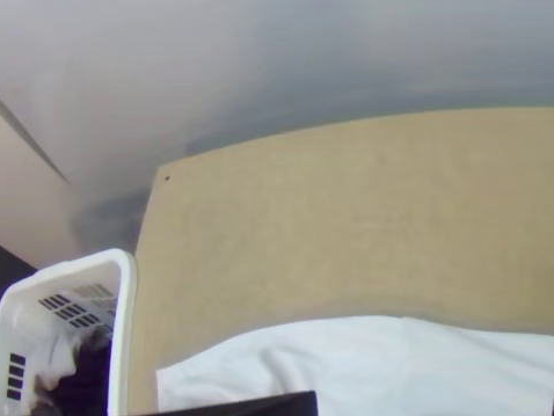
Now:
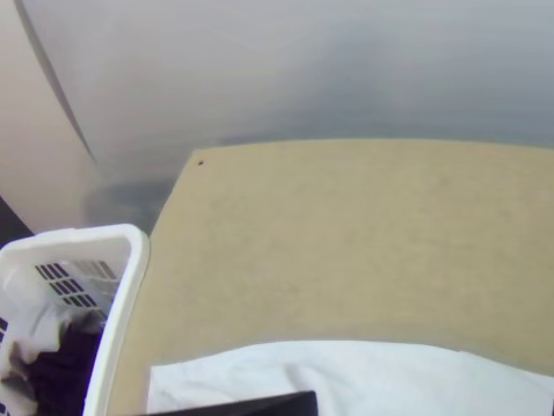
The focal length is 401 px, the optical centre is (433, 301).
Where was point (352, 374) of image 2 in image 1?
[317, 349]
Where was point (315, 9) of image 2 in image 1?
[243, 16]
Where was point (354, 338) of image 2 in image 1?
[316, 317]
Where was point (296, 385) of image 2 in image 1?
[270, 367]
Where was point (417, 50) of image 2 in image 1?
[347, 33]
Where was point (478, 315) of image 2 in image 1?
[420, 281]
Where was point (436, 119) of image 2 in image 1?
[378, 92]
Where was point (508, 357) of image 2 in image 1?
[450, 315]
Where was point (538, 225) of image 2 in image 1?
[473, 187]
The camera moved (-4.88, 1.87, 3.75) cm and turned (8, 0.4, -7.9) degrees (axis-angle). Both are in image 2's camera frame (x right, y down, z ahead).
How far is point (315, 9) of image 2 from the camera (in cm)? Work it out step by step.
Same point in image 1: (243, 16)
Lens distortion: too large to triangulate
Depth by eye ≈ 36.2 cm
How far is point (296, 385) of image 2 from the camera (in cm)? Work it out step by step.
Same point in image 1: (270, 367)
Lens distortion: too large to triangulate
Depth by eye ≈ 25.6 cm
